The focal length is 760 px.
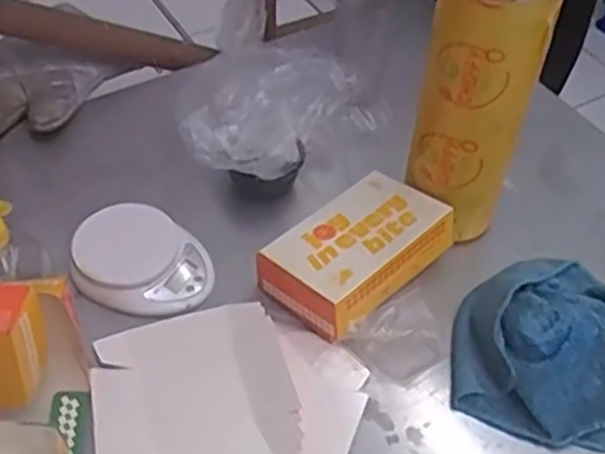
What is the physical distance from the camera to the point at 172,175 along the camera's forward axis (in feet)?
2.810

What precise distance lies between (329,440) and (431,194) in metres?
0.282

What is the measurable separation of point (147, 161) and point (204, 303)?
0.187m

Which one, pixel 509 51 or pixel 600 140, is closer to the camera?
pixel 509 51

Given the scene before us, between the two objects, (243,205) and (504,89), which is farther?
(243,205)

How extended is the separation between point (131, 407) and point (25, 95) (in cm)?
43.5

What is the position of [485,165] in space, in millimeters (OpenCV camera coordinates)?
(186, -62, 766)

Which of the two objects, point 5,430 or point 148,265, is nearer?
point 5,430

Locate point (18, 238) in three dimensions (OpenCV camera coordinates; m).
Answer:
(-0.272, 0.011, 0.736)

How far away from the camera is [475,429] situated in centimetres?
70.5

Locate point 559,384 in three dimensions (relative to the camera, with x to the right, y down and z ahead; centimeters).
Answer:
(23.8, 14.6, 70.5)

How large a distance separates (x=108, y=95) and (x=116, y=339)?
379mm

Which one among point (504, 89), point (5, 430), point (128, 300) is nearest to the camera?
point (5, 430)

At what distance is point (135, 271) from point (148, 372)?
111 mm

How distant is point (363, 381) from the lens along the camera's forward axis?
2.378ft

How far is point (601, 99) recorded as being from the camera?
90.88 inches

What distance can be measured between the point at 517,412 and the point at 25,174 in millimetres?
605

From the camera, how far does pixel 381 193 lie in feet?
2.685

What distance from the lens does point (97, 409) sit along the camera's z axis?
69.0cm

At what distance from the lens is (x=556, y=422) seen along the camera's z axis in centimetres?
69.7

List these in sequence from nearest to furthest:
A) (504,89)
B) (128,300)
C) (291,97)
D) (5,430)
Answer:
(5,430) < (504,89) < (128,300) < (291,97)

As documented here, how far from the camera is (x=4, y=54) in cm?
95.9

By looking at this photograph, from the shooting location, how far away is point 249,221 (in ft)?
2.927
